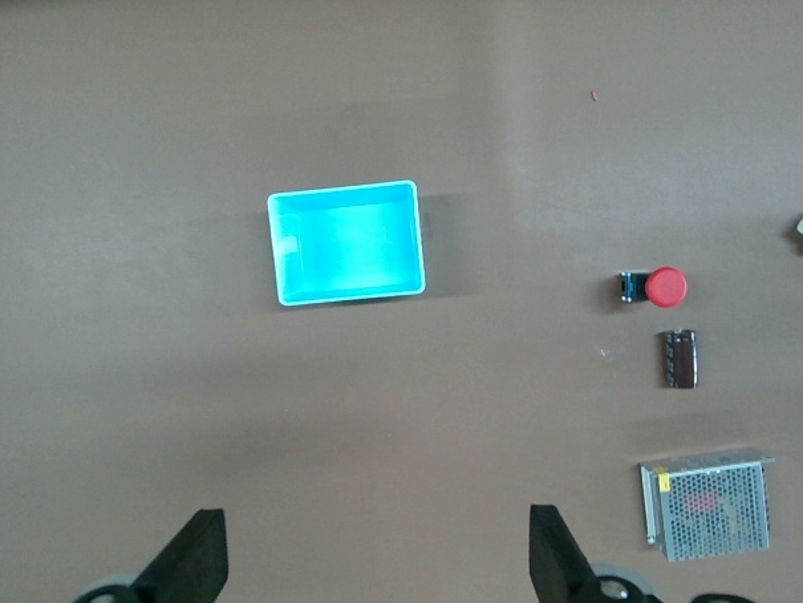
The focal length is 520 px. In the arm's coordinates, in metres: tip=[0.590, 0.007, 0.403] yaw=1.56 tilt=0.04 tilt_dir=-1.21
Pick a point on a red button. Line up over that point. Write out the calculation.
Red button: pixel (662, 286)
Going straight down, the gripper lands at: (419, 342)
Offset right in the image ≈ 0.231 m
Offset up in the image ≈ 0.061 m
Image right, in the arm's axes = (cos(yaw), sin(yaw)) = (cos(1.56), sin(1.56)) = (0.011, 1.000)
Image up, in the arm's axes = (-sin(yaw), cos(yaw)) = (-1.000, 0.011)
Move = offset right · image right + offset up · image up = 0.231 · (0.011, 1.000) + 0.061 · (-1.000, 0.011) = (-0.058, 0.232) m
Goal = tip + move = (0.590, 0.007) + (-0.058, 0.232) = (0.532, 0.239) m
Length of the move = √((-0.058)² + 0.232²) = 0.239 m
Lined up before moving (within 0.02 m)? 0.239 ≥ 0.02, so no
